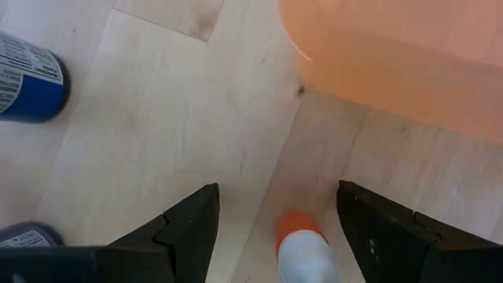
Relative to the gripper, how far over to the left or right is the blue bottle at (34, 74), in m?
0.091 m left
